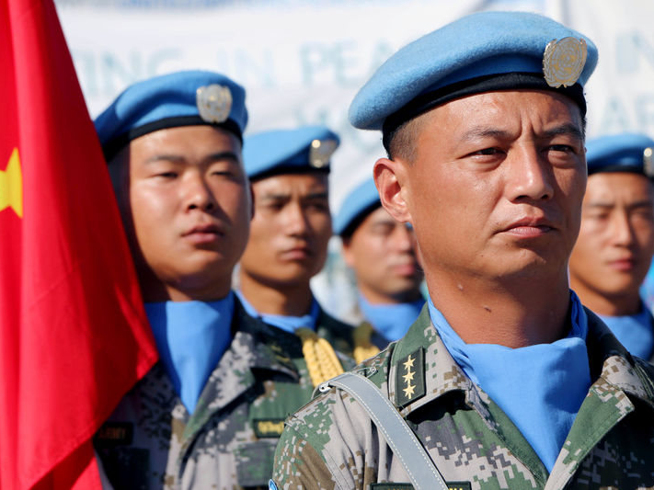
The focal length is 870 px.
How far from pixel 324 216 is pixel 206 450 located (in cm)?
215

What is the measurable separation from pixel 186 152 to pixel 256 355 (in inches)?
33.1

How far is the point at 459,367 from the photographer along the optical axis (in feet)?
6.94

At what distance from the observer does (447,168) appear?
2.11 meters

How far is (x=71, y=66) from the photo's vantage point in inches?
128

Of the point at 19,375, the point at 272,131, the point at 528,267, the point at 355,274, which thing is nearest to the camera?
the point at 528,267

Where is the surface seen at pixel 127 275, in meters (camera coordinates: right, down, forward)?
(-0.74, 0.11, 3.23)

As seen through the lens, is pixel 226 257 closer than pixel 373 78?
No

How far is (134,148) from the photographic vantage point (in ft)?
11.3

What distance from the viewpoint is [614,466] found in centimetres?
193

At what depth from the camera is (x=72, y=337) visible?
2.96 meters

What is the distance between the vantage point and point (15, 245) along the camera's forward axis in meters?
3.07

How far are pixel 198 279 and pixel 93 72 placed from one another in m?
3.21

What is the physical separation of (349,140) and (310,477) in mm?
4740

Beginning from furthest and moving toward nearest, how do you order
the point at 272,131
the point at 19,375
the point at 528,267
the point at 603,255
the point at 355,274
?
the point at 355,274 → the point at 272,131 → the point at 603,255 → the point at 19,375 → the point at 528,267

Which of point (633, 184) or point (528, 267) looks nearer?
point (528, 267)

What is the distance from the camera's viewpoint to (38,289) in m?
2.98

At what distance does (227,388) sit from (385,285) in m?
2.80

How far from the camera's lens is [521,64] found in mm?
2116

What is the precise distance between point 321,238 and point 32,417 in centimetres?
237

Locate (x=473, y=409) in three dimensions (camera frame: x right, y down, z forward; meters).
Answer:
(0.34, 0.38, 2.01)

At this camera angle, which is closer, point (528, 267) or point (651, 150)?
point (528, 267)

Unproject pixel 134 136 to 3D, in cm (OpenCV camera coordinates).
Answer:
(-76, -43, 346)
